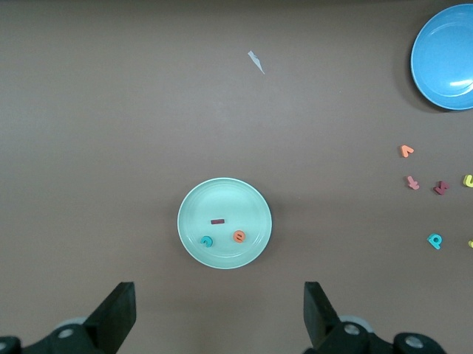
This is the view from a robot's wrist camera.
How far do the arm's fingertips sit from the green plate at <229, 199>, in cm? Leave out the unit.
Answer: 44.8
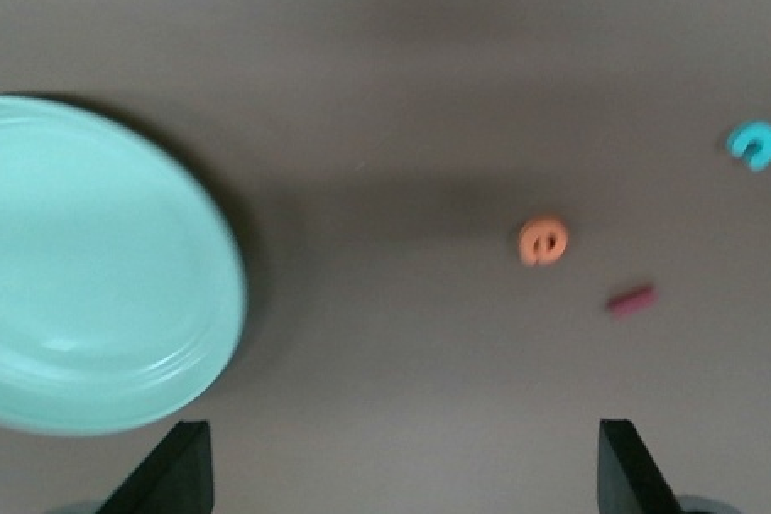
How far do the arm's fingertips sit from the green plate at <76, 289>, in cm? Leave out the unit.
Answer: 27.0
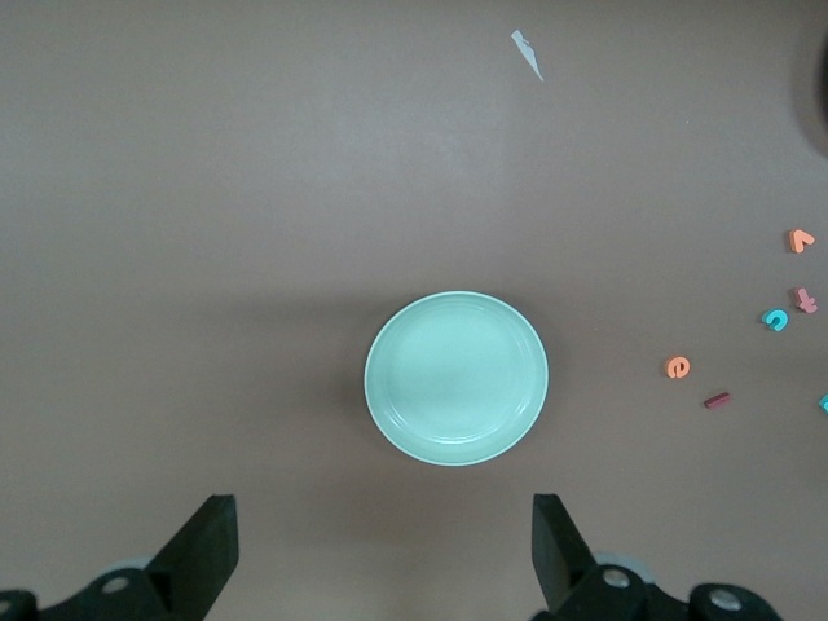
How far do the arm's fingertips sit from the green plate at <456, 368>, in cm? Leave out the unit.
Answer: 39.5
